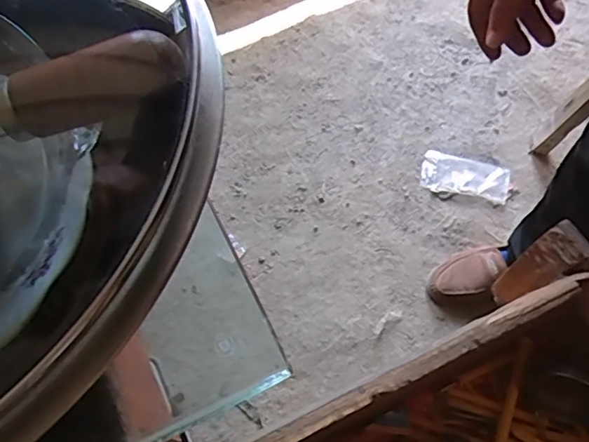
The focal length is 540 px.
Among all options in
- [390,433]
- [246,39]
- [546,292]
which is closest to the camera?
[546,292]

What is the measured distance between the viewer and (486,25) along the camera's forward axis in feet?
1.611

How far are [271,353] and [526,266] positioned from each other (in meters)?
0.654

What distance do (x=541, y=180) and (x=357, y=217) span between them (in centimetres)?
39.8

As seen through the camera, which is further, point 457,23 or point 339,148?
point 457,23

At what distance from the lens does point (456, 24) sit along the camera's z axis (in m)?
1.311

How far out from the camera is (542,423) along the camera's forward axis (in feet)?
1.301

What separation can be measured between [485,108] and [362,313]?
562 millimetres

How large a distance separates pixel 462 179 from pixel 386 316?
1.184 ft

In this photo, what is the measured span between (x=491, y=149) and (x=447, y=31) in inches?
13.39

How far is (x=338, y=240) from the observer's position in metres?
1.063

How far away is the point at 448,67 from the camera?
1.256 metres

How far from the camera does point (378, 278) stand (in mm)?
1024

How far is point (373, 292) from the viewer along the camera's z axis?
1.016 m

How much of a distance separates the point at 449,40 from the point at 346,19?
10.06 inches

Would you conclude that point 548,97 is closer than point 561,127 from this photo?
No

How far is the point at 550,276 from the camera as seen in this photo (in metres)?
0.388

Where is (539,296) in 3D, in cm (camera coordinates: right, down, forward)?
(16.2, 5.0, 35.4)

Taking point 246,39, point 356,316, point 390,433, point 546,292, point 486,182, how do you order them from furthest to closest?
point 246,39 > point 486,182 > point 356,316 > point 390,433 > point 546,292

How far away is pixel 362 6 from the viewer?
134.0cm

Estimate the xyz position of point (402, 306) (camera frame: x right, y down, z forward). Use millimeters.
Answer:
(203, 161, 1004)

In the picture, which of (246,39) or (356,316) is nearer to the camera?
(356,316)

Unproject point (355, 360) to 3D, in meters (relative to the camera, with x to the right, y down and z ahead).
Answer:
(0.109, 0.251, 0.965)
